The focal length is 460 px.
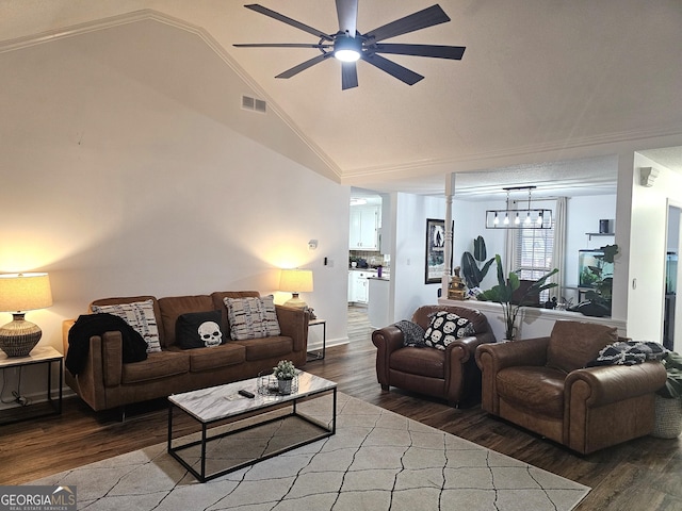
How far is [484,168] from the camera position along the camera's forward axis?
204 inches

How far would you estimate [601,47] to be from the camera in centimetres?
347

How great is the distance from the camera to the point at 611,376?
3279 millimetres

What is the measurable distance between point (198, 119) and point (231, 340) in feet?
8.10

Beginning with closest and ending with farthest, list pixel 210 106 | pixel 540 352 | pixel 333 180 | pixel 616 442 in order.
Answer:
pixel 616 442 < pixel 540 352 < pixel 210 106 < pixel 333 180

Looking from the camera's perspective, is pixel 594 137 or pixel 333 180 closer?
pixel 594 137

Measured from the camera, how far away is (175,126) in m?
4.93

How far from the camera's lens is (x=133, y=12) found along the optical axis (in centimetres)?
426

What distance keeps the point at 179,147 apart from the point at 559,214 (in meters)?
6.50

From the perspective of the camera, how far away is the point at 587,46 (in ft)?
11.5

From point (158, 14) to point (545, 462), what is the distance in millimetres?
5135

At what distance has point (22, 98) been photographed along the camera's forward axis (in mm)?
3969

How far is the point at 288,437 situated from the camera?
3.53 m

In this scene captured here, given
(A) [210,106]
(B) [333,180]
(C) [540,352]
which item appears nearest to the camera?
(C) [540,352]

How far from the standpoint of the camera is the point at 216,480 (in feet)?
9.41

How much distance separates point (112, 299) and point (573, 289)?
23.2 feet

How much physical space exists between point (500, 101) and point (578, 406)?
2.76 m

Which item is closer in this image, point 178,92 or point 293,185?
point 178,92

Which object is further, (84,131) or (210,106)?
(210,106)

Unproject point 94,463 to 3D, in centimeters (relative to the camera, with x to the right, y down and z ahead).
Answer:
(-165, 140, 306)

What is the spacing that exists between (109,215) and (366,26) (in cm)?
303

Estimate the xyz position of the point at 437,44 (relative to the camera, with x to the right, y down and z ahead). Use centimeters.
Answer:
(84, -183, 395)

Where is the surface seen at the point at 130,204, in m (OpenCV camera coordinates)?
(-2.15, -0.52, 4.65)
